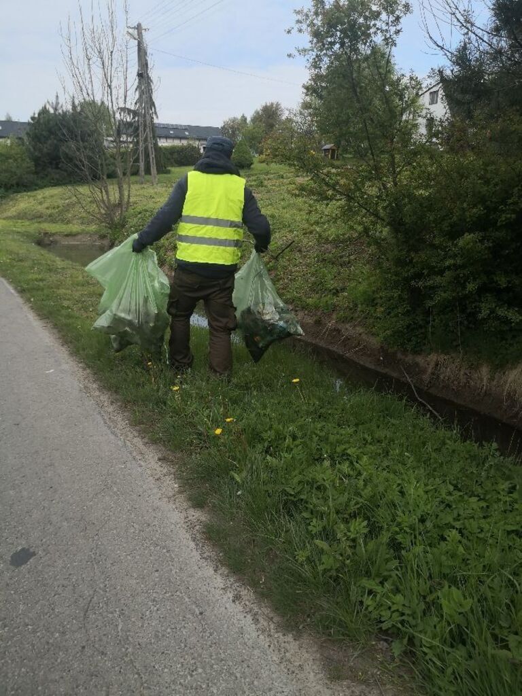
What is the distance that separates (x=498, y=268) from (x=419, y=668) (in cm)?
430

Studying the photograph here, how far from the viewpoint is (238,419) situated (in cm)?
376

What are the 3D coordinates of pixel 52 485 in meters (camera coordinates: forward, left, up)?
(3.17, 1.29, -0.85)

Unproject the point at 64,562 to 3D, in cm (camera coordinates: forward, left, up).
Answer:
(248, 95, -104)

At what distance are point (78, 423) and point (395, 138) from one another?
4585 millimetres

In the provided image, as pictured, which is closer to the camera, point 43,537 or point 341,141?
point 43,537

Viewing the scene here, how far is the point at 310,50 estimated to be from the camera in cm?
634

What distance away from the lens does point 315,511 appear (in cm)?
266

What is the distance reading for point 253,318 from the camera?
16.0 ft

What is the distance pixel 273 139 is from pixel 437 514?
200 inches

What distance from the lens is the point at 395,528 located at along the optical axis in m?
2.45

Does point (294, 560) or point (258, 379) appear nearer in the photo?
point (294, 560)

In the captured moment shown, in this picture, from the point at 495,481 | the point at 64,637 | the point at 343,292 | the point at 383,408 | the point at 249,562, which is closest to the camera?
the point at 64,637

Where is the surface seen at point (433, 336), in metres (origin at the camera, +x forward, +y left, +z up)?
(6.14, -2.07, 0.13)

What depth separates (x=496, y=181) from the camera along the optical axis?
465 cm

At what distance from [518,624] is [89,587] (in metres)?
1.79

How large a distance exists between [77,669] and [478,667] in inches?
57.5

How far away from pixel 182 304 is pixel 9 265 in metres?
8.54

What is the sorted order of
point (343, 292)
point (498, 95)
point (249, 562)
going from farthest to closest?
point (343, 292)
point (498, 95)
point (249, 562)

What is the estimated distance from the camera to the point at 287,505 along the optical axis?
9.21 feet

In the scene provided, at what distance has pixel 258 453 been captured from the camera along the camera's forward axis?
10.7 ft

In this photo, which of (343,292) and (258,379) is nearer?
(258,379)

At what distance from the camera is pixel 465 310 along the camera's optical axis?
5.75 meters
